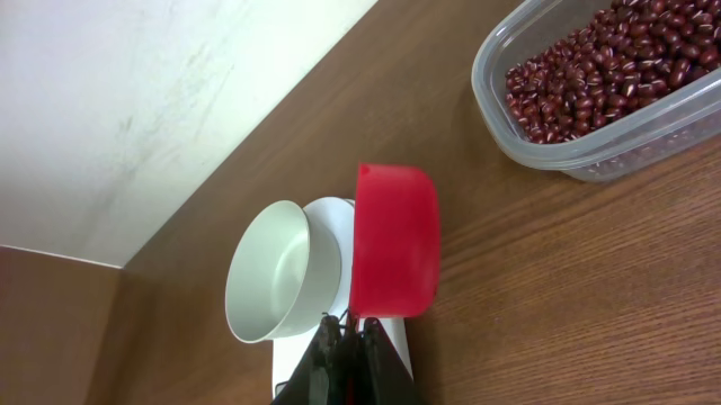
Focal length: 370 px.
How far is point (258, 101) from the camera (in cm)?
63.2
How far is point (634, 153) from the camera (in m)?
0.191
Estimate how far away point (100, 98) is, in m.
0.588
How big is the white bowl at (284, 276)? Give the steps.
Real size: about 11.4 cm
Edge pixels: (282, 201), (282, 336)
Apparent size = 336 - 201 = 135 px
